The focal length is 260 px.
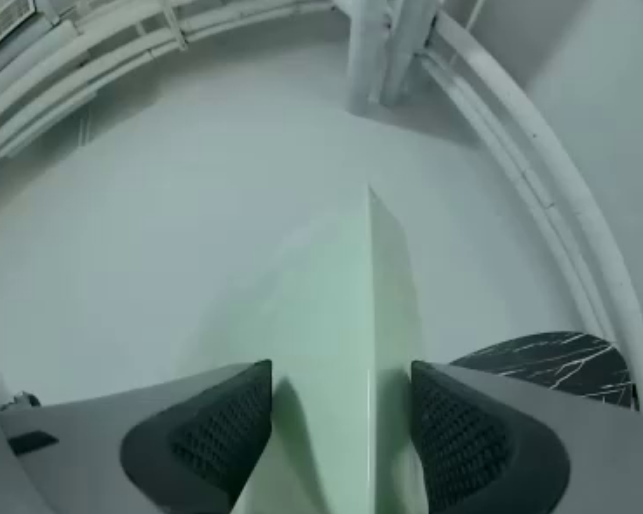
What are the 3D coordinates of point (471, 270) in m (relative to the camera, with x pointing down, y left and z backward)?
(0.068, -0.654, -1.052)

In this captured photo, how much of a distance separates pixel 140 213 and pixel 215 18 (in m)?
1.08

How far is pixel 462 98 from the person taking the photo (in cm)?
88.5

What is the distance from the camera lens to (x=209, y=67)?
133.8 cm

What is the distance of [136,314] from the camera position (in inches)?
40.23

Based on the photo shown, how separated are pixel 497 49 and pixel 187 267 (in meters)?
1.61

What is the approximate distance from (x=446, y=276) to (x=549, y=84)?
87.8 centimetres

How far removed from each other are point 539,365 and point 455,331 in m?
0.44

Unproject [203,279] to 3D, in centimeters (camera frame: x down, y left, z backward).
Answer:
(9.7, 49.1, -105.2)

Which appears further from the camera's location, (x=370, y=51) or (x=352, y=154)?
(x=352, y=154)

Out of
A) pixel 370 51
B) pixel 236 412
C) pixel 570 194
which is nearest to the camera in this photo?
pixel 236 412

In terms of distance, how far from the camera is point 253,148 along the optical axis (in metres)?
1.19

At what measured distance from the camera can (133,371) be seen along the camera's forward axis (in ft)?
3.19

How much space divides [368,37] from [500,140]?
2.126ft

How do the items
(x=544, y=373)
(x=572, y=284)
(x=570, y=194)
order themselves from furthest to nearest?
(x=572, y=284) > (x=570, y=194) > (x=544, y=373)

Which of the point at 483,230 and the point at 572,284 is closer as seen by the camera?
the point at 572,284

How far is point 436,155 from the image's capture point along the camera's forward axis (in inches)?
46.53

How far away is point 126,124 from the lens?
1.25 m

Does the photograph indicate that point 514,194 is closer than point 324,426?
No

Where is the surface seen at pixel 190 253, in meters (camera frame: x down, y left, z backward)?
(-0.011, 0.561, -1.078)

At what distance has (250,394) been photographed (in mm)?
87

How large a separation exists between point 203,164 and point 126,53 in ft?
2.56

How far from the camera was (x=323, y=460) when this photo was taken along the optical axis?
0.265 feet
